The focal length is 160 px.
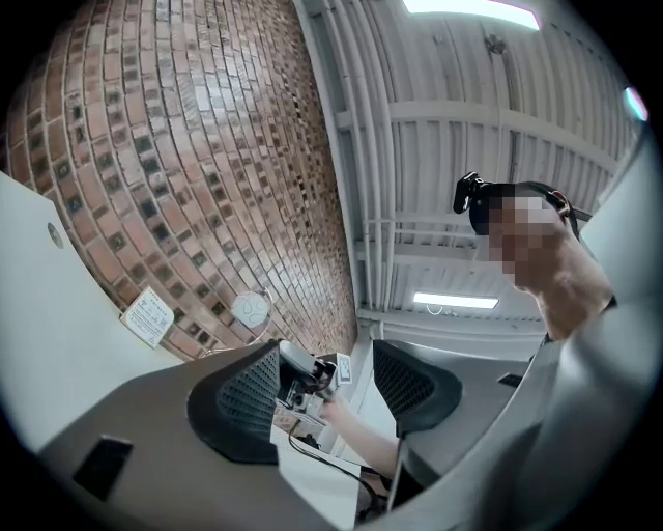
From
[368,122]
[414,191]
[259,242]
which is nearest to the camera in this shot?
[259,242]

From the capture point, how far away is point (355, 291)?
2.467 m

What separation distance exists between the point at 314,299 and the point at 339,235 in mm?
716

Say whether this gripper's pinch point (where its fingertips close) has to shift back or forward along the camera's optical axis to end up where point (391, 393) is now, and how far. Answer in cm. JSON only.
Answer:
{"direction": "back", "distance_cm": 4.0}

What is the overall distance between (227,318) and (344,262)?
144.7 cm

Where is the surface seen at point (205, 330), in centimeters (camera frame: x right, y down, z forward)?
(-45.5, 24.9, 46.8)

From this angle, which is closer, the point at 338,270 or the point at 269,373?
the point at 269,373

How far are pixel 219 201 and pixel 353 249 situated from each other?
1.772 m

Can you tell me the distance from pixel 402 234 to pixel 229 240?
2.161 meters

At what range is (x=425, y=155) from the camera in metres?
1.373

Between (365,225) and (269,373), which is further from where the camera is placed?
(365,225)

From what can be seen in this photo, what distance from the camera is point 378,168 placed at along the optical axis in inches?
55.04

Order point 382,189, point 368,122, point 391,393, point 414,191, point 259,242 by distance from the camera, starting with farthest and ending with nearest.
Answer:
point 414,191 > point 382,189 > point 368,122 > point 259,242 > point 391,393

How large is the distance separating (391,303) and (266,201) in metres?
3.074

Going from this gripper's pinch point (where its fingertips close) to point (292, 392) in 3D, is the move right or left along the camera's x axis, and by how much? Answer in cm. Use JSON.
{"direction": "left", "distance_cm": 7.4}

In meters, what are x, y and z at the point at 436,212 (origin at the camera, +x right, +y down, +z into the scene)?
(1.360, -0.647, 1.687)

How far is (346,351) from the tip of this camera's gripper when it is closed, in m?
2.796

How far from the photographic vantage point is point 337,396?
0.251 meters

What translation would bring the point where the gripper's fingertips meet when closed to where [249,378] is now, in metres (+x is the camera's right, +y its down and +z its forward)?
(-0.043, -0.003, -0.054)

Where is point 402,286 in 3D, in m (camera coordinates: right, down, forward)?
(1.352, 0.424, 2.682)

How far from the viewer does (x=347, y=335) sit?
7.854ft

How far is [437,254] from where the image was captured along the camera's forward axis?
6.185 feet

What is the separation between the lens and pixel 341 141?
1.611m

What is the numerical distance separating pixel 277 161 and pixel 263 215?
0.304m

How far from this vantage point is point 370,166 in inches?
53.11

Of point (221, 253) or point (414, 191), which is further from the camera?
point (414, 191)

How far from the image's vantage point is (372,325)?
8.901 feet
